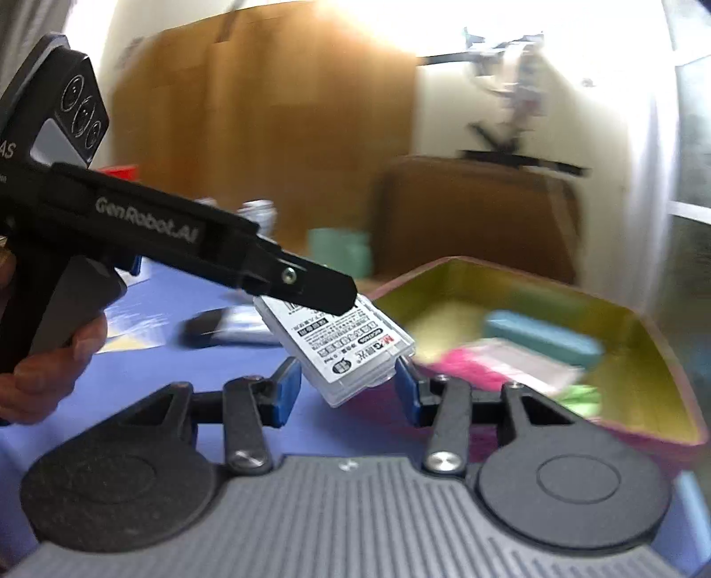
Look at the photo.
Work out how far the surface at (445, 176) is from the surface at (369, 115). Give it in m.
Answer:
0.164 m
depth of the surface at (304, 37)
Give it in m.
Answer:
0.483 m
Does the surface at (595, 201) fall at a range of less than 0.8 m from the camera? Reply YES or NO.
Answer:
YES
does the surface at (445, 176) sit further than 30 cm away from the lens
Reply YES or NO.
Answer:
YES
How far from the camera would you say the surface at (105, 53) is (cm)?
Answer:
59.0 cm
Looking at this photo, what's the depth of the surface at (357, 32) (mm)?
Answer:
459 mm
